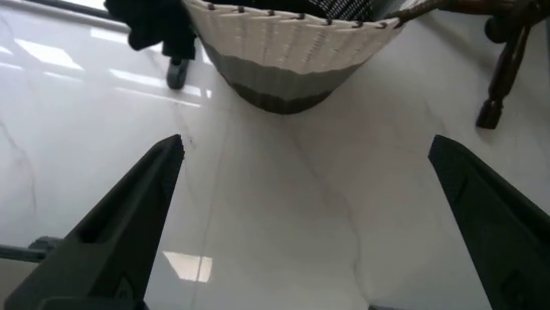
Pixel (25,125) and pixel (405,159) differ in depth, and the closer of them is pixel (25,125).
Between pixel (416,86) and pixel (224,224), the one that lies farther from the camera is pixel (416,86).
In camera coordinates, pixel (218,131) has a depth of 0.785 metres.
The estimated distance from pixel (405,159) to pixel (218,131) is 0.490 metres.
